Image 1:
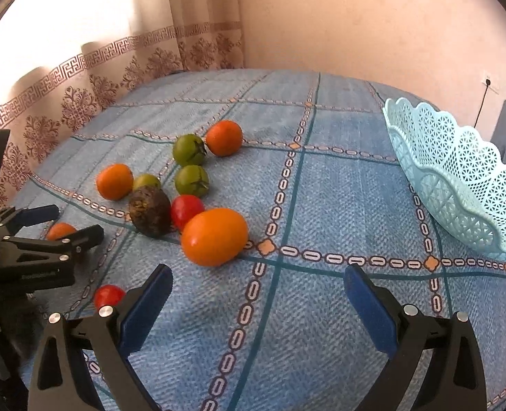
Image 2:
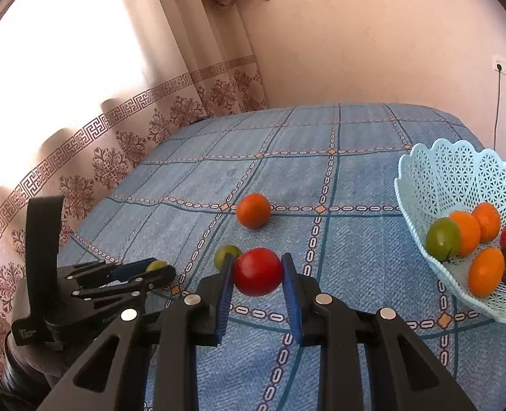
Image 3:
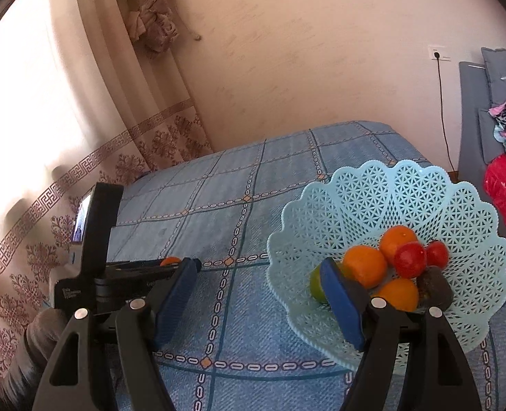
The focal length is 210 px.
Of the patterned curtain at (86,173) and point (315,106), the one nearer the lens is the patterned curtain at (86,173).
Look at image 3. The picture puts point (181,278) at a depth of 10 cm.
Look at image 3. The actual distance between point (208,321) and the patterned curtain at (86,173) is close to 63 cm.
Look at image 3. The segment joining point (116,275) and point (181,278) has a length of 9 cm.
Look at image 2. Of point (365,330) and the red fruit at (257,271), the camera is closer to point (365,330).
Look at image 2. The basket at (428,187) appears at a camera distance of 17 cm.
